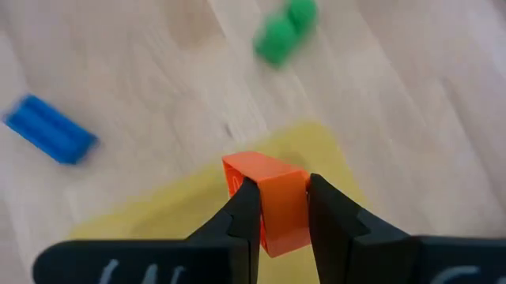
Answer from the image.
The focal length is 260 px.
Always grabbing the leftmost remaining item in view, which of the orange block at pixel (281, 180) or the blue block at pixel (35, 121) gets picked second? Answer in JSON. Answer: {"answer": "the orange block"}
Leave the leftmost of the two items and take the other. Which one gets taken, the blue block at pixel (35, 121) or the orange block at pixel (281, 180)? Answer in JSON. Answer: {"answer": "the orange block"}
